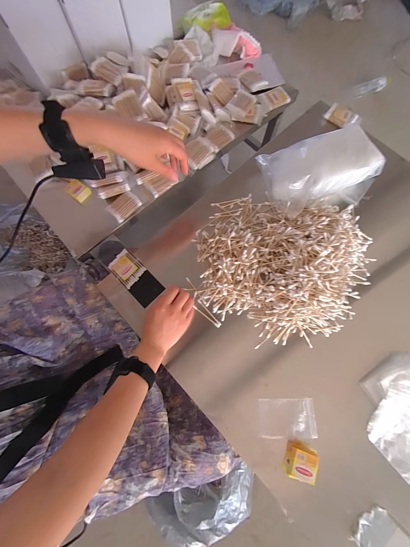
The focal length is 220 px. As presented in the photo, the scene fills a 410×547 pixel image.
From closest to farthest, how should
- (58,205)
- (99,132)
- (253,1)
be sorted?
1. (99,132)
2. (58,205)
3. (253,1)

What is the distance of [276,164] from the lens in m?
0.521

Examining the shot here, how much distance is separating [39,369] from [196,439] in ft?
1.084

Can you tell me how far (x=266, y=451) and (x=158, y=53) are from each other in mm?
1021

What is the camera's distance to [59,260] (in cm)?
90.6

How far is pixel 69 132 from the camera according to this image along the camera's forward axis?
0.295 metres

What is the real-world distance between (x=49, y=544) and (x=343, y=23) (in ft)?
8.579

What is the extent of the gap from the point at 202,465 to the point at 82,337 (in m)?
0.361

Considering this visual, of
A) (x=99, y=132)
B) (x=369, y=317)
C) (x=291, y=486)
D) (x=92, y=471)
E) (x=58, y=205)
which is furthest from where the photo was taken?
(x=369, y=317)

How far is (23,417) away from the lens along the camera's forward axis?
0.363 metres

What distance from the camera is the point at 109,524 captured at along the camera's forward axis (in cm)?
84.1

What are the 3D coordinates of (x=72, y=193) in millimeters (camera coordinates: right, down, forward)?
(-321, -194, 537)

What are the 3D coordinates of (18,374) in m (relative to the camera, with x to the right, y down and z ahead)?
(-0.329, 0.178, 0.392)

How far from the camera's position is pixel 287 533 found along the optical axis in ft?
2.676

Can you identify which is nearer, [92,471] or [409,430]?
[92,471]

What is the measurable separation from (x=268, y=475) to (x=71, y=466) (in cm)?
34.4

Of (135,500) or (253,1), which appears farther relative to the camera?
(253,1)

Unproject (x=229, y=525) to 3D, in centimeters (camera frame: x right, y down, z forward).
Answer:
(8.1, 84.7, 74.8)

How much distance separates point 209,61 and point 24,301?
81.7 centimetres

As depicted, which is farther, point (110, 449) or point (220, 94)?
point (220, 94)

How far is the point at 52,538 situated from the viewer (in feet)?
0.661

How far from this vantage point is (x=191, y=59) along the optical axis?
0.641 meters

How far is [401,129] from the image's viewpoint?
1562 millimetres
